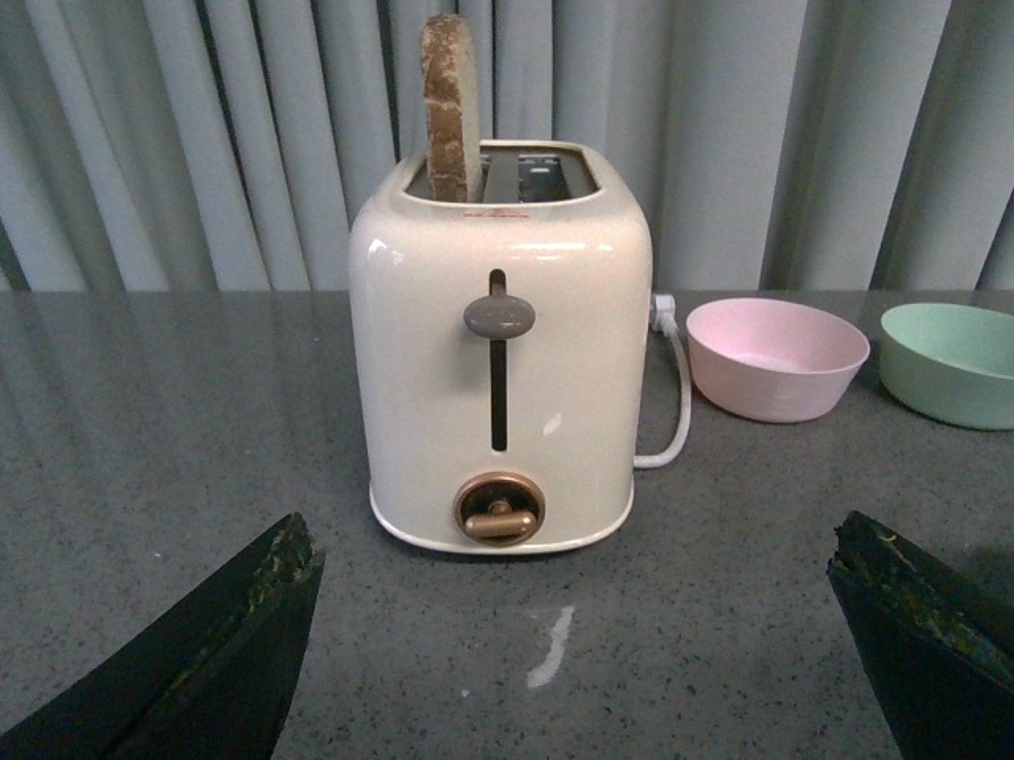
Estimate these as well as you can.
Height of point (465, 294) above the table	14 centimetres
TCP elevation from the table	15 centimetres
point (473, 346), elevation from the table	12 centimetres
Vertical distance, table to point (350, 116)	16 centimetres
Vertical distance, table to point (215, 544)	0 centimetres
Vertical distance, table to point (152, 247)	4 centimetres
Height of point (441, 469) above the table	6 centimetres
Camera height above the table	22 centimetres
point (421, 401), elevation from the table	9 centimetres
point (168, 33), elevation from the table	22 centimetres
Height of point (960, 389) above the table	3 centimetres
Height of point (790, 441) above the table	0 centimetres
